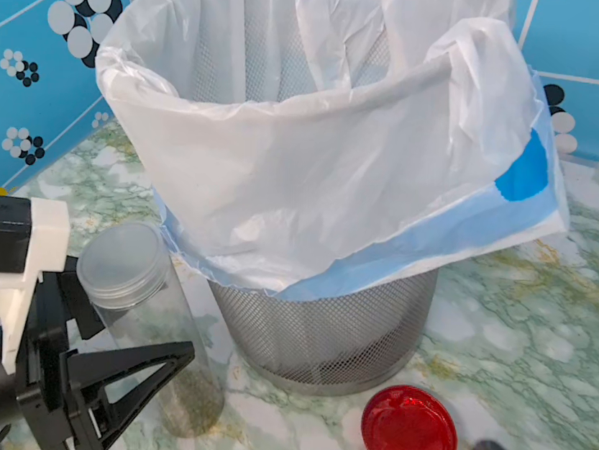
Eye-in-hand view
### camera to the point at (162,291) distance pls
Its depth is about 296 mm.

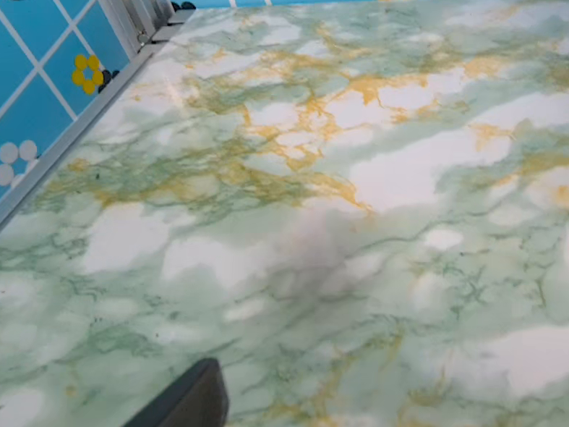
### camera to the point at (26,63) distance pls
Its depth is about 405 mm.

